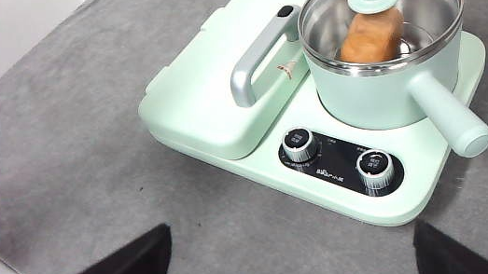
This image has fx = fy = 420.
Would the centre of the photo get closer to the orange-brown potato at 369,37 if the orange-brown potato at 369,37 were nudged slightly leftward?
yes
Is a left pan the correct fix for the small steamer at 364,101 being off-centre?
no
In image terms, which way, right or left, should the gripper shift to go from the handle at 448,120 over to the small steamer at 364,101?
left
Tearing strips off a print of this image starting at its bottom, which of the small steamer at 364,101 or the dials at 299,143 is torn away first?
the dials
